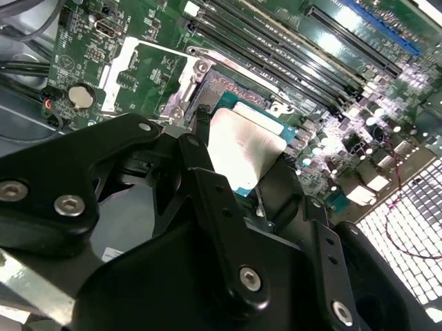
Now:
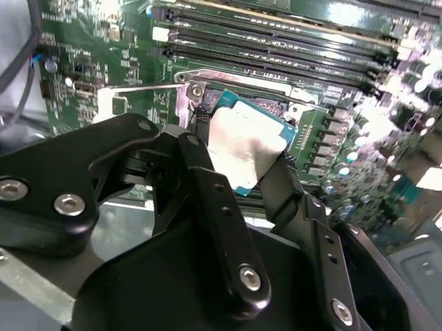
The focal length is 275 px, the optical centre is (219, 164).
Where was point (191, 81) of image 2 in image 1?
[201, 57]
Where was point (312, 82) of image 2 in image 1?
[295, 92]
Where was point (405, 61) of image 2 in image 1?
[366, 98]
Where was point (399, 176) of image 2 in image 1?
[335, 188]
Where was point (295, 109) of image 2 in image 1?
[275, 109]
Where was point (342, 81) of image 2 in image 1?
[317, 99]
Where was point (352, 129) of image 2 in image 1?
[313, 139]
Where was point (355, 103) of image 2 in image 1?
[321, 120]
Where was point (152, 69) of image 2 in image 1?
[170, 35]
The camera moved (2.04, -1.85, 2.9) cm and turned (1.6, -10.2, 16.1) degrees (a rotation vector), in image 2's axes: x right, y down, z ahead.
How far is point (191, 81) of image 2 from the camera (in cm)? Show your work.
In image 1: (201, 57)
Lens distortion: small
Corrected for the turn = (201, 57) rotated by (-1.6, 10.2, -16.1) degrees = (222, 68)
Shift in x = 222 - 191 = 31 px
Pixels from centre = 222 - 219 = 3 px
Depth = (focal length * move right - pixels from centre * move ahead) / shift = (275 * 2.04 - 3 * 2.9) / 31 = (561 - 8.7) / 31 = 552.3 / 31 = 17.8 cm
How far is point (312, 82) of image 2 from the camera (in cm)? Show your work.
In image 1: (295, 92)
Lens distortion: small
Corrected for the turn = (295, 92) rotated by (-1.6, 10.2, -16.1) degrees = (326, 70)
Shift in x = 326 - 312 = 14 px
Pixels from centre = 326 - 219 = 107 px
Depth = (focal length * move right - pixels from centre * move ahead) / shift = (275 * 2.04 - 107 * 2.9) / 14 = (561 - 310.3) / 14 = 250.7 / 14 = 17.9 cm
